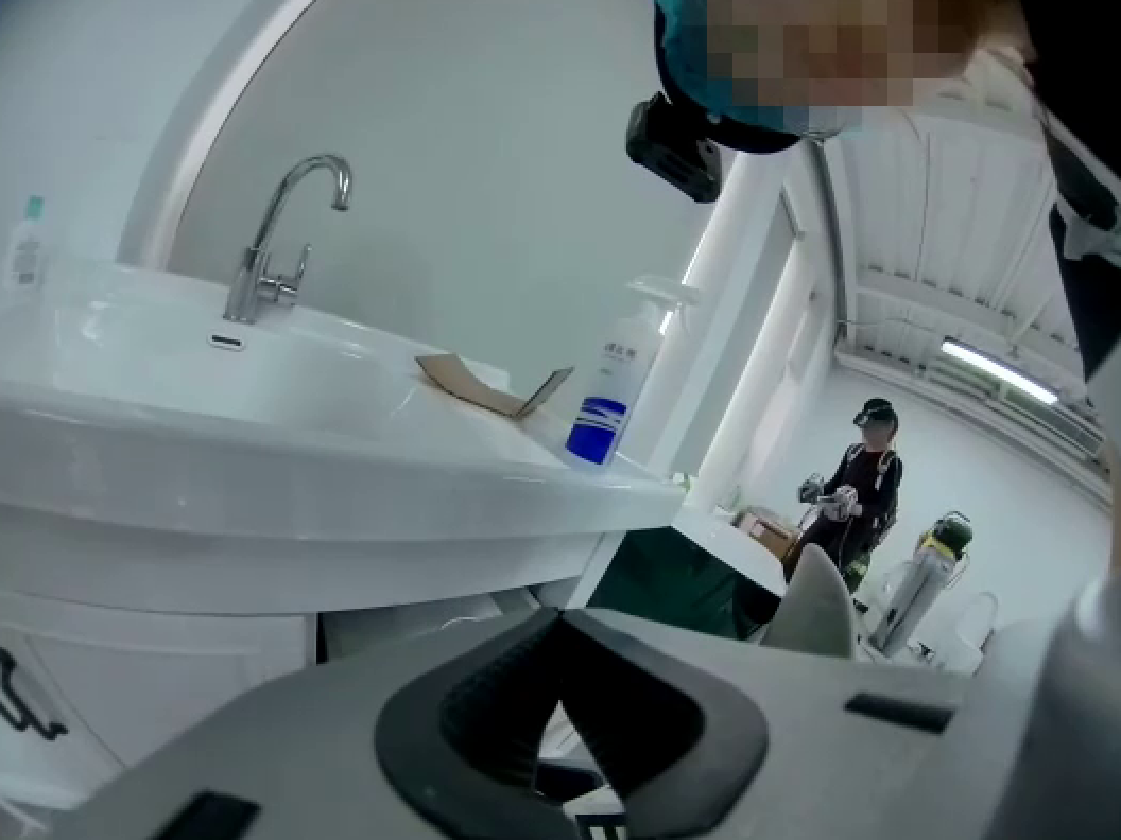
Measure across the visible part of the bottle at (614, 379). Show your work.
Actual size ~ 23.9 cm
Edges: (574, 455), (668, 281)
Size in pixels = sqrt((668 - 574)**2 + (455 - 281)**2) = 198 px
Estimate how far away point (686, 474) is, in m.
2.147
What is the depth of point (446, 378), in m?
0.541
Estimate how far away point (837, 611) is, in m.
0.352
